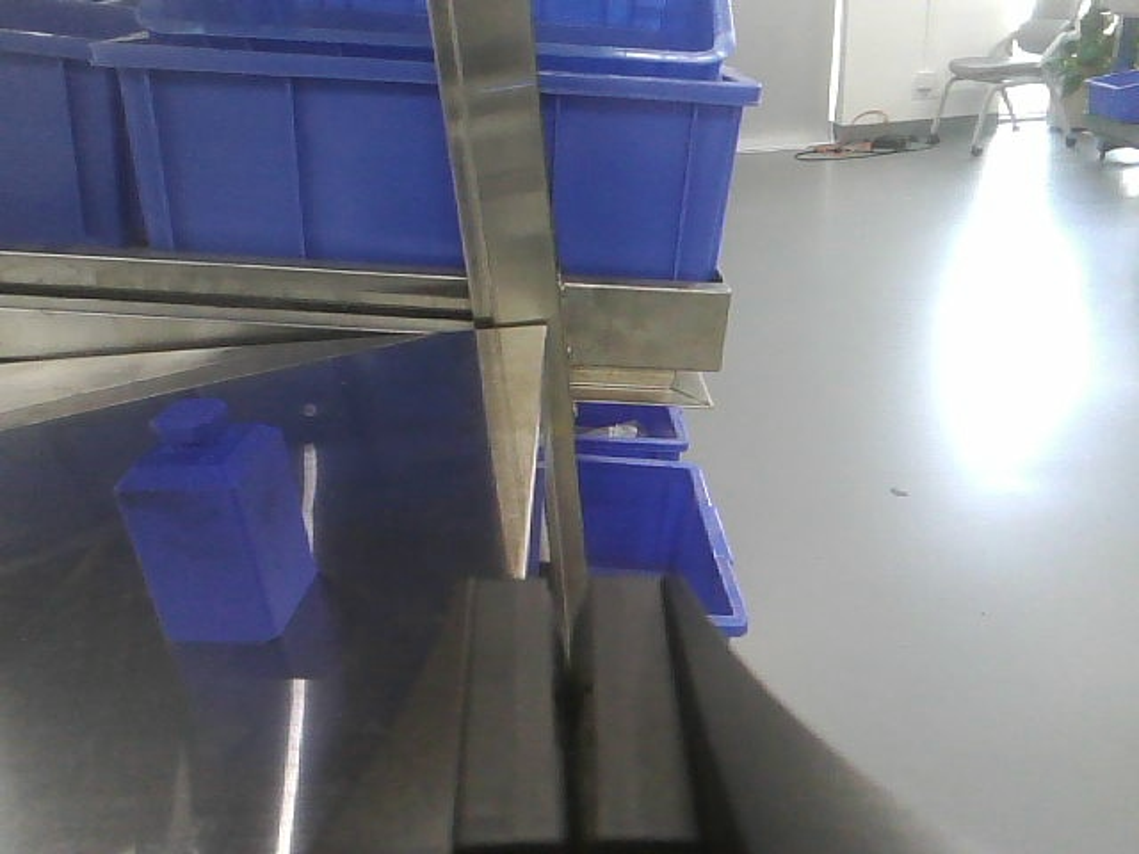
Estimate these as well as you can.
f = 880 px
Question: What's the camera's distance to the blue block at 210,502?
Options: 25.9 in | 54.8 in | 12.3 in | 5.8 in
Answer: 12.3 in

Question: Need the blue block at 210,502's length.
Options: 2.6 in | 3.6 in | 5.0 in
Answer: 3.6 in

